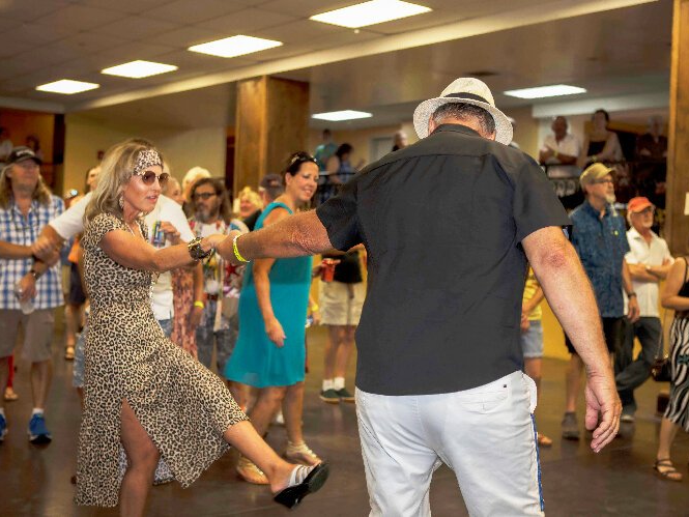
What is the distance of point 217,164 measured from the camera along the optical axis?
1932 cm

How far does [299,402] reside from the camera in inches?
197

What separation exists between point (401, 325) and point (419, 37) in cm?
817

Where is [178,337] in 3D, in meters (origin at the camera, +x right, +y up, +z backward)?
(-0.96, -0.46, -5.52)

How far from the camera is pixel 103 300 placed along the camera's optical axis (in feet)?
10.9

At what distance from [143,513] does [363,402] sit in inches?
52.8

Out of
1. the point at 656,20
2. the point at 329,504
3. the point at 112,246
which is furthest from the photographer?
the point at 656,20

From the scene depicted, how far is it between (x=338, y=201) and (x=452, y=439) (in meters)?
0.68

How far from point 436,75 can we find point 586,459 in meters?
7.14

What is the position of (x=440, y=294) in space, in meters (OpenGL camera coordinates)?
(0.23, -0.09, -2.23)

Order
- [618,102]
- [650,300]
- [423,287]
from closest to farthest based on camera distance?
[423,287], [650,300], [618,102]

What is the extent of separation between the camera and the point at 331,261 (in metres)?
6.46

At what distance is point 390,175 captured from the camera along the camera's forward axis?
2333 millimetres

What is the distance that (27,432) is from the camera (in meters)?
5.65

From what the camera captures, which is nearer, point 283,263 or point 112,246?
point 112,246

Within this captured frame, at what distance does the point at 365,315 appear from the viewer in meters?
2.37

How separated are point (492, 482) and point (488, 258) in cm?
53

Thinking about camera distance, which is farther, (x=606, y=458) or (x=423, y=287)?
(x=606, y=458)

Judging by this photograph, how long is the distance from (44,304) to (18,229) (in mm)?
448

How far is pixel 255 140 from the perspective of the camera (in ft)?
41.0

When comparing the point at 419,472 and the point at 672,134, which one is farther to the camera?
the point at 672,134

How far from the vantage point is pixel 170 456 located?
3.24 metres

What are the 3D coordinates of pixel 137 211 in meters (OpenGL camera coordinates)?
(-0.75, 0.17, -3.46)
